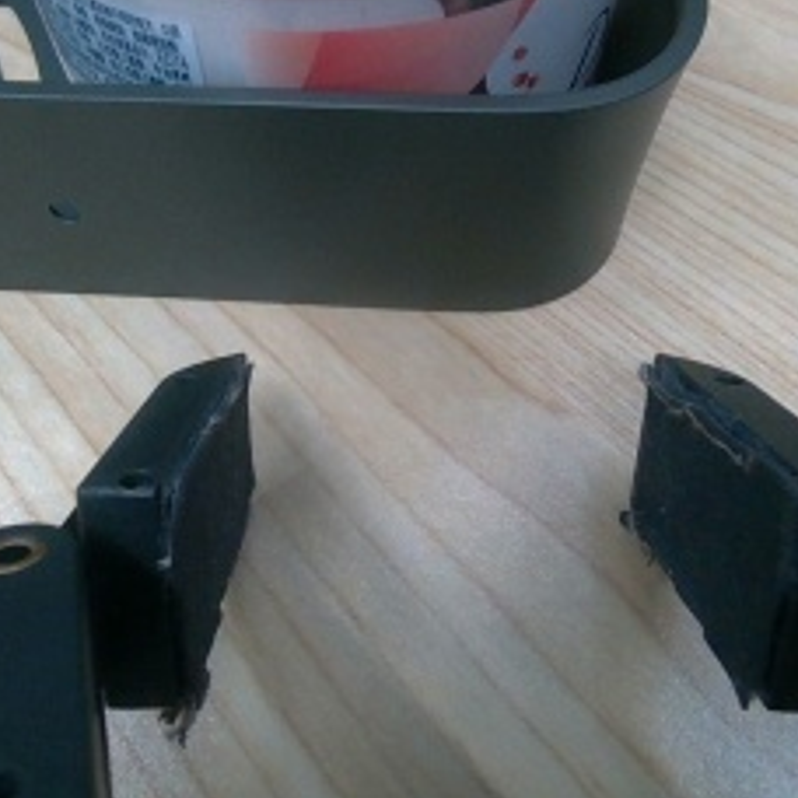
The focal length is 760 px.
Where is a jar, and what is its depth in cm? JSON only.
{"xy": [362, 26], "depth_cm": 8.7}
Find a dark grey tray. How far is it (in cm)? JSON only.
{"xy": [418, 201], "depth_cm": 10.3}
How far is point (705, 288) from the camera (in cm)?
12.7
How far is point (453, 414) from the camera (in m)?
0.116
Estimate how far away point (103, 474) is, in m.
0.066
